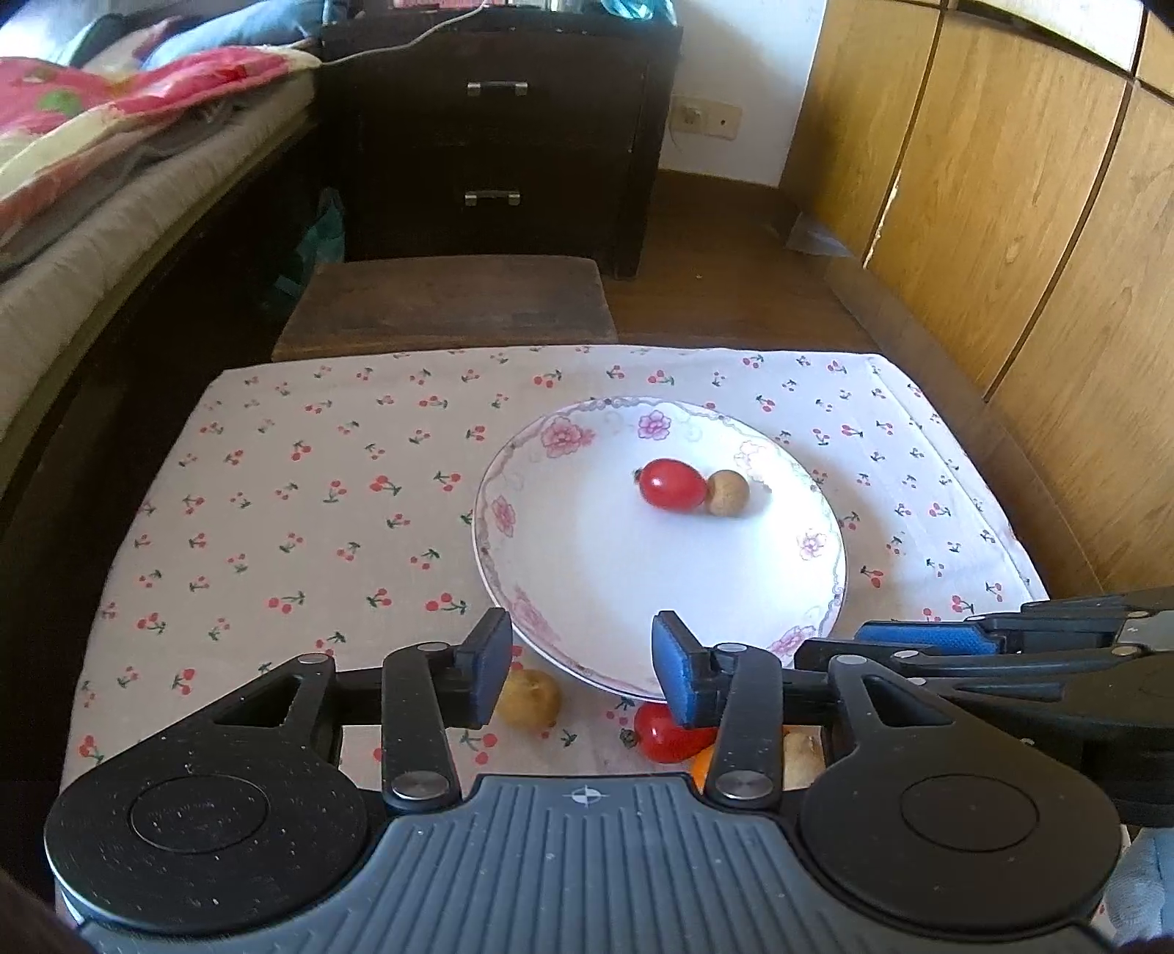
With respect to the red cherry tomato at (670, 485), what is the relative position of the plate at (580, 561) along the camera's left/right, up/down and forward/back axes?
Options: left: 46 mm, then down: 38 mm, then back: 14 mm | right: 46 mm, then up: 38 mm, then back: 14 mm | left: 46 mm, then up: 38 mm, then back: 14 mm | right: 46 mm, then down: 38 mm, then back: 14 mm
left: 46 mm, then down: 38 mm, then back: 14 mm
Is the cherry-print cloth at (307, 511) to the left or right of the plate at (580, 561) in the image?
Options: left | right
left
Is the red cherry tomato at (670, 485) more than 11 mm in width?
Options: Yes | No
Yes
